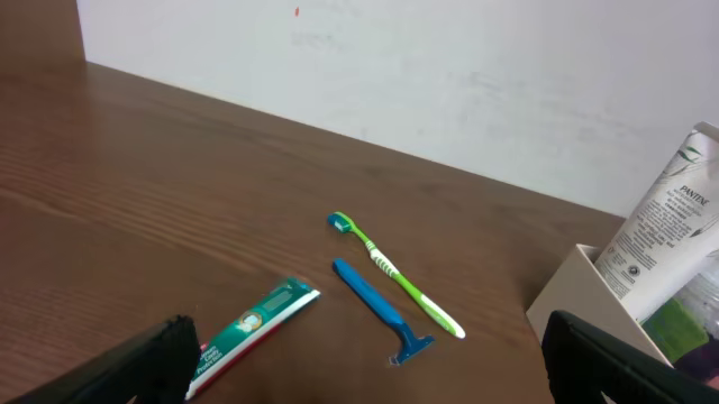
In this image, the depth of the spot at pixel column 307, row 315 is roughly 297 millimetres.
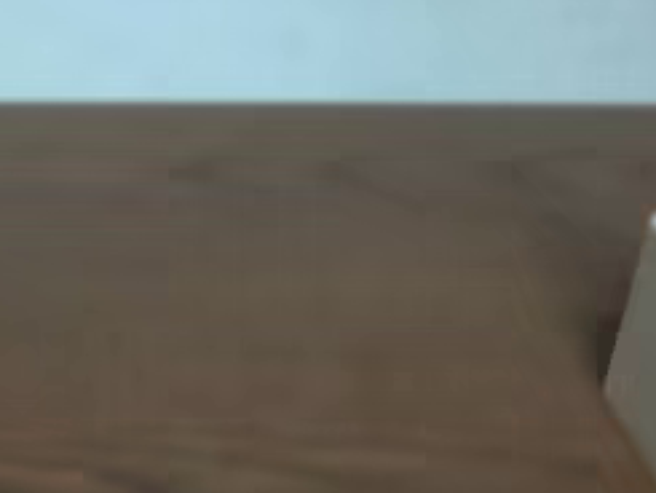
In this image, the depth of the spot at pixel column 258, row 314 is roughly 427 millimetres.
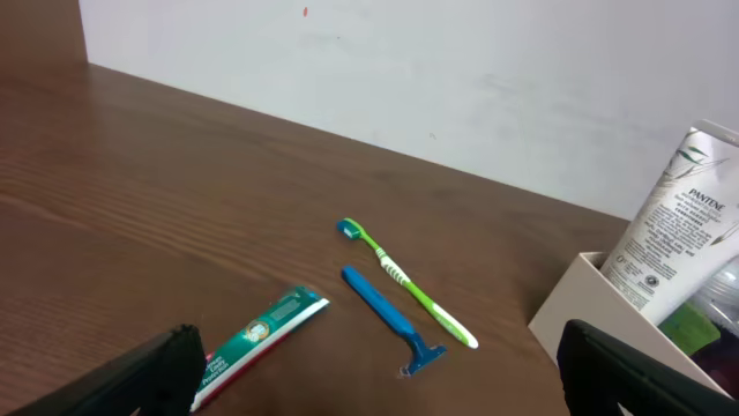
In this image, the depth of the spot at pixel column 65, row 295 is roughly 265 millimetres.
